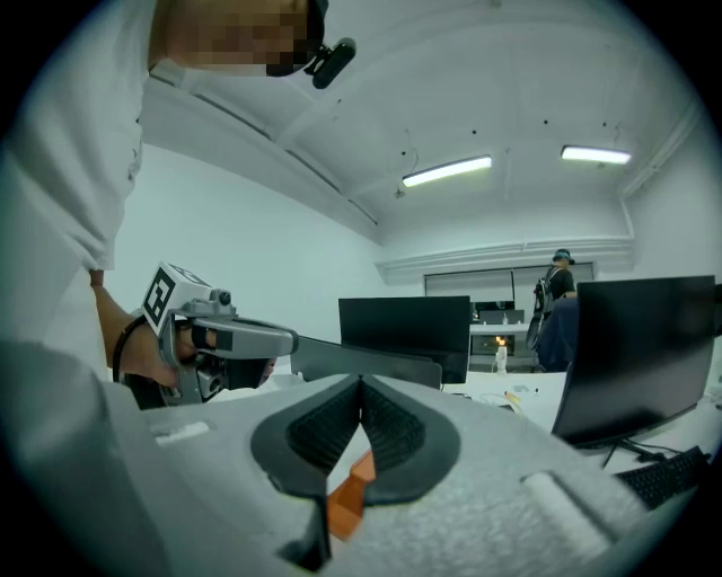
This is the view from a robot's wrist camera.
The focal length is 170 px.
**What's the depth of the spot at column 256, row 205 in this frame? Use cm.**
159.1cm

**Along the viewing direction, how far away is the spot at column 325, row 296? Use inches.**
91.3in

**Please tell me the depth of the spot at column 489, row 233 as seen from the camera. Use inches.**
104.2in

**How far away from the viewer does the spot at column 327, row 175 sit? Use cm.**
262.8cm

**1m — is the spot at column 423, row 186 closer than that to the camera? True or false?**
false

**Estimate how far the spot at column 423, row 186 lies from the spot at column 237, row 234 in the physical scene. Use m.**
3.114m

